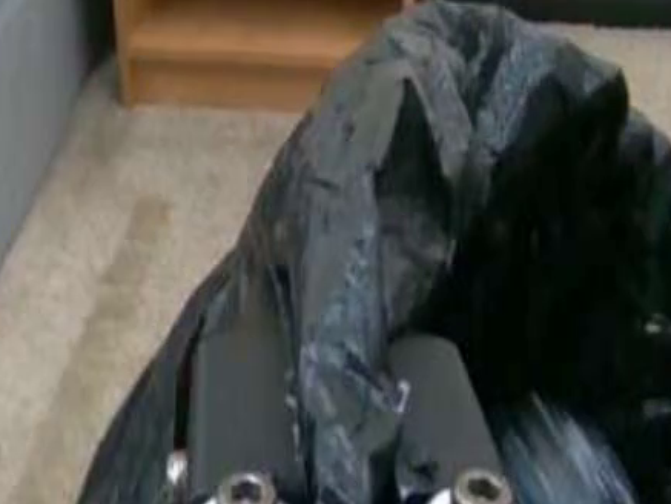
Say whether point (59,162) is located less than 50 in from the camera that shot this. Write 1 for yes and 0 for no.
1
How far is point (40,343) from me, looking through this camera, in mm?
Roughly 701 mm.
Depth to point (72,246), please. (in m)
Roughly 0.820 m.
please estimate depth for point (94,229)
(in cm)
Roughly 84.2 cm.
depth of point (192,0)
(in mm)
Roughly 1175 mm.
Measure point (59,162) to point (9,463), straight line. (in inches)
Roughly 17.0 in.
